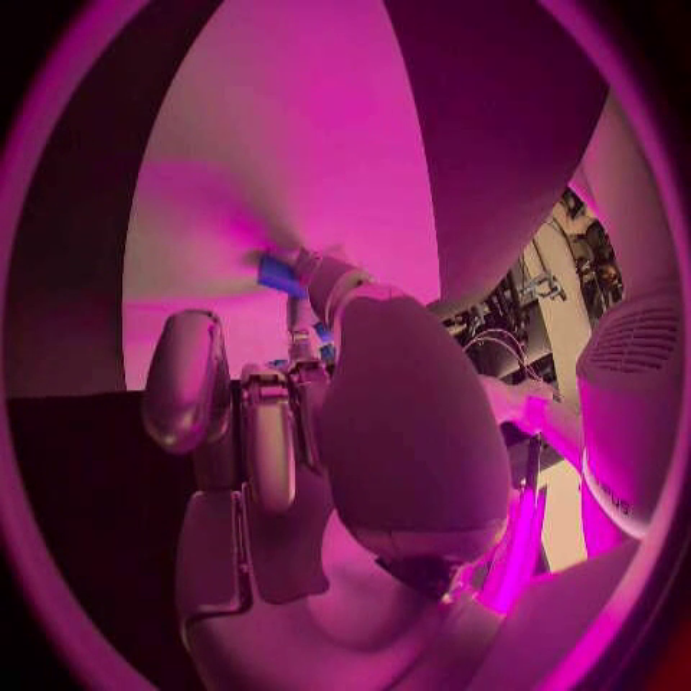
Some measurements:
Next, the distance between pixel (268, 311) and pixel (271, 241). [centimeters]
7.9 centimeters
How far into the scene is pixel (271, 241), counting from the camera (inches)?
4.0 inches
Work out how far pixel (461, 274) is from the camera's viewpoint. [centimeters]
26.2 centimeters
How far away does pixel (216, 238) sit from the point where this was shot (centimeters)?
8.3 centimeters
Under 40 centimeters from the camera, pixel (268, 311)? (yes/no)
yes
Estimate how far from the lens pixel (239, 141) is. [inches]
2.0 inches
